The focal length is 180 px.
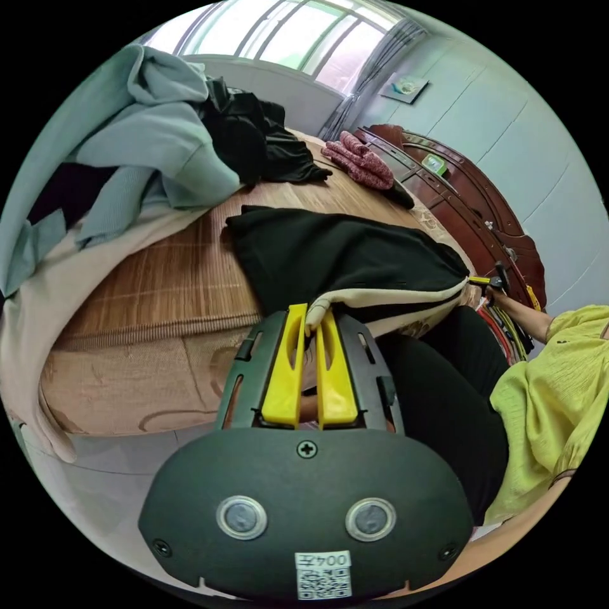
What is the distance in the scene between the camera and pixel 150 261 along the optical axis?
0.164 metres

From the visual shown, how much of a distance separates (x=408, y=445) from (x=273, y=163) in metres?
0.565

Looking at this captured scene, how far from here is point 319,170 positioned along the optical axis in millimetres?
502

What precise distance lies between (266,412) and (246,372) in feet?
0.070

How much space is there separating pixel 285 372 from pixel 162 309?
0.159 m

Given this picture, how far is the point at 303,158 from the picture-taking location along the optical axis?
0.495 metres

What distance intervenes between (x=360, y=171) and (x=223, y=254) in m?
0.882

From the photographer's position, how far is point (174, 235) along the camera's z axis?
0.649 feet

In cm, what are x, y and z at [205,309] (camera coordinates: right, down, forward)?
(-10.6, 0.0, 17.2)

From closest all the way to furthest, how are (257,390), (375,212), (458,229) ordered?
(257,390) < (375,212) < (458,229)

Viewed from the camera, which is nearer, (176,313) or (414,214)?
(176,313)

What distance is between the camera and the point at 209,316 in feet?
0.561

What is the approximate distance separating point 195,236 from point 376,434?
28.4 cm

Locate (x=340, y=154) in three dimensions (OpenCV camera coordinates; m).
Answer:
(0.181, -0.835, 0.738)

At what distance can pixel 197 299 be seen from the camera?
0.174m

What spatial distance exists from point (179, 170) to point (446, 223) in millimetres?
1465

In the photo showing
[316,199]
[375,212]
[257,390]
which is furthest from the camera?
[375,212]

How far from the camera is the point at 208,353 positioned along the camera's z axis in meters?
0.163

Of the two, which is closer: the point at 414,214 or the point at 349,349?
the point at 349,349

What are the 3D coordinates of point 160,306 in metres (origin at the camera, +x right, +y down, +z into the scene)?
(-0.151, -0.004, 0.150)

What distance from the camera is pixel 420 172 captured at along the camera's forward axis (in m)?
1.036

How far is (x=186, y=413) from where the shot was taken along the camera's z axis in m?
0.169

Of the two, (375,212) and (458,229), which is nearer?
(375,212)
